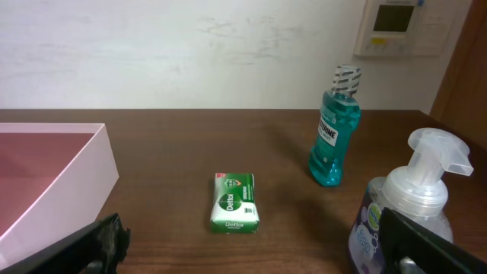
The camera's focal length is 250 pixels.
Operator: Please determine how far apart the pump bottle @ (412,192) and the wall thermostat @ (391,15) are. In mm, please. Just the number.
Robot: 514
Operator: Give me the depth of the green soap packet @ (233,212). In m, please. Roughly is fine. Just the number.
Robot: 0.29
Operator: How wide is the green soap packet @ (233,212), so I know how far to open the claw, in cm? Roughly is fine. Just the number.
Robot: 5
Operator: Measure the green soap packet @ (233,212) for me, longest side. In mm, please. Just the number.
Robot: 79
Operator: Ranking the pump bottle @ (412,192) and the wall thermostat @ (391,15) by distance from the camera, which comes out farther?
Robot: wall thermostat
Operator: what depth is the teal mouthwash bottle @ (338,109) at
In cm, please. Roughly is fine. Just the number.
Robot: 33
